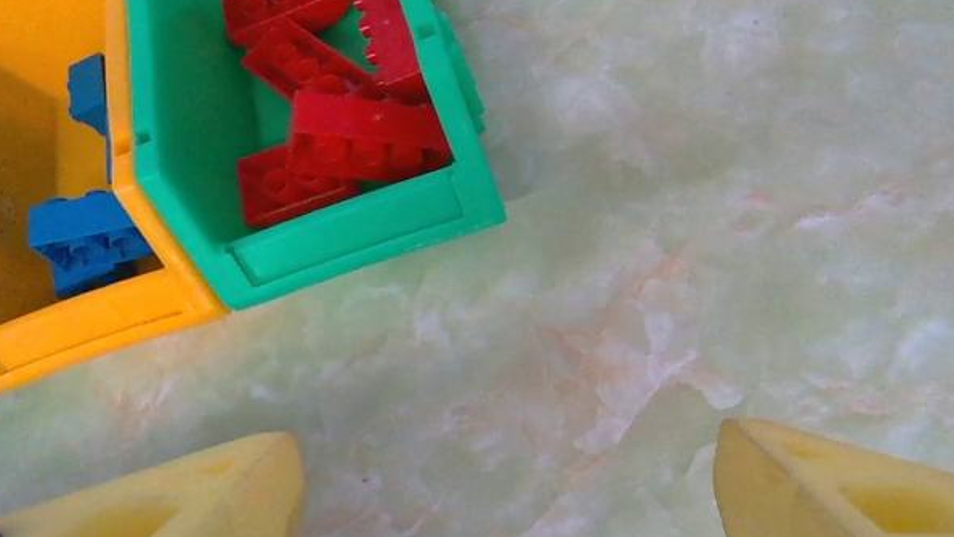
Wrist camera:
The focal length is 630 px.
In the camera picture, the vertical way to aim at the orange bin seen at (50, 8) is up.
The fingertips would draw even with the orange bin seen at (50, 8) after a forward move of 242 millimeters.
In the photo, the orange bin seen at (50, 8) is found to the left of the gripper.
